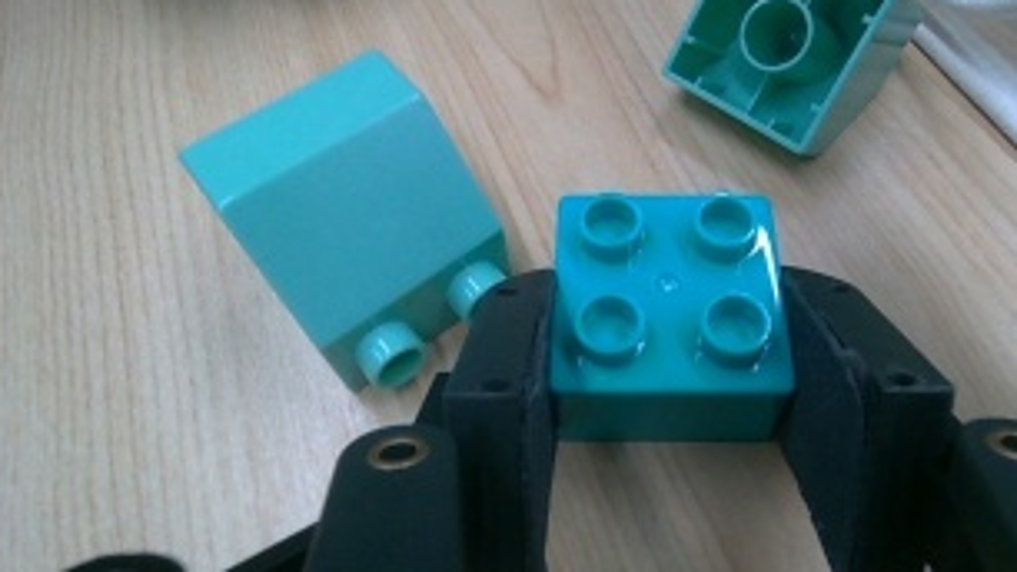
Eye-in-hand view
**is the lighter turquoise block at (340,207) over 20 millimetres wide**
yes

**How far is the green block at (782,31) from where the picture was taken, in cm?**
13.0 centimetres

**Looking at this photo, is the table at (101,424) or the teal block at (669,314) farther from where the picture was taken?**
the table

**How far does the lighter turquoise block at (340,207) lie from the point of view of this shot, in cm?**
9.8 centimetres

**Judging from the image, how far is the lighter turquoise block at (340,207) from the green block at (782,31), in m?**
0.083 metres

